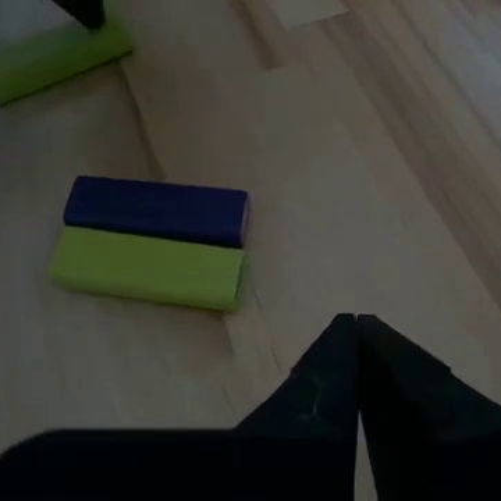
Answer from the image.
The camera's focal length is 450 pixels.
Q: The yellow-green block at (145, 272) to the right of fingertips? (Y/N)
A: N
Q: Considering only straight-line distance, is the purple block at (155, 208) more than 6.6 centimetres from the gripper's fingertips? (Y/N)
A: Y
